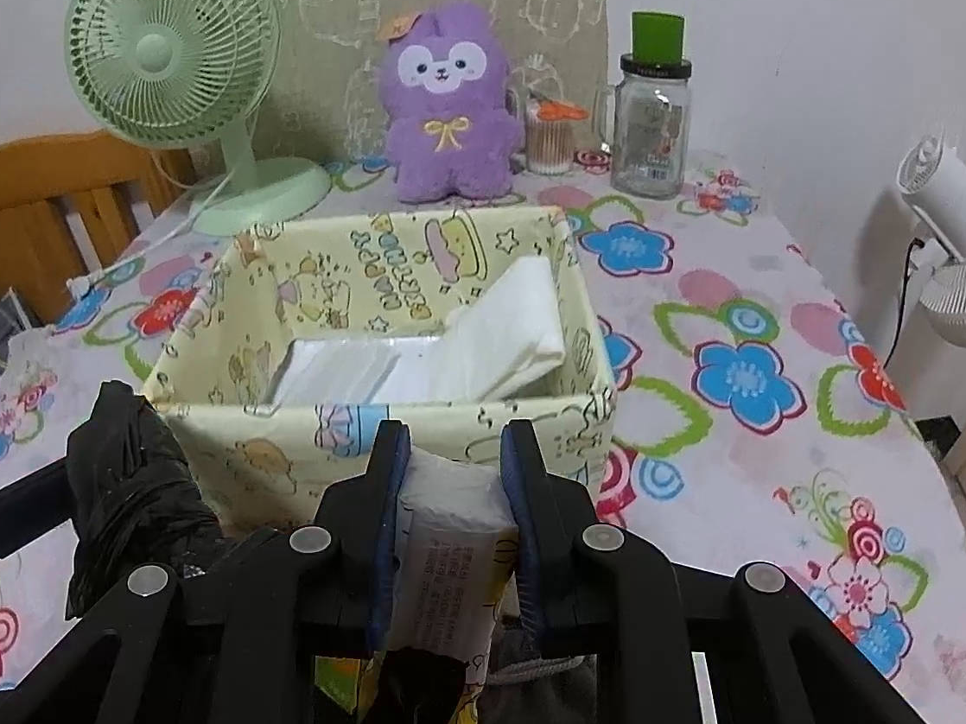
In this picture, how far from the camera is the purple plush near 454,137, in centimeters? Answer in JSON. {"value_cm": 51}
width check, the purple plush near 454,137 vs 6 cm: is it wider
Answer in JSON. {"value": true}
